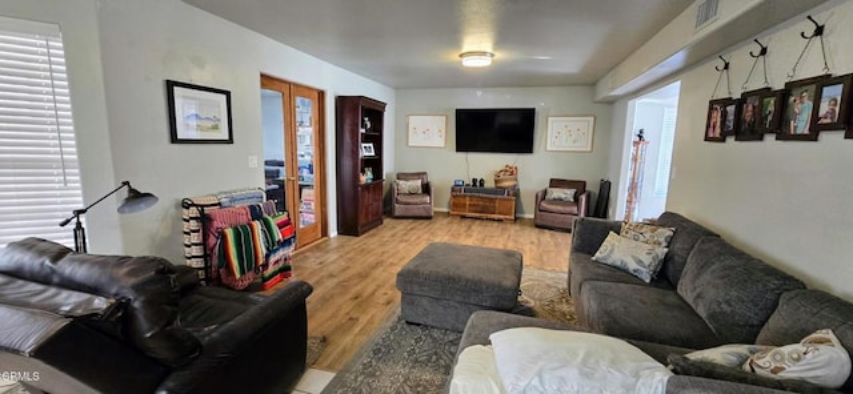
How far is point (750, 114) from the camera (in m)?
2.36
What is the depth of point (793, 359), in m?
1.13
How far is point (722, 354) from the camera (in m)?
1.33
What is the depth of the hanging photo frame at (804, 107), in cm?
194.0
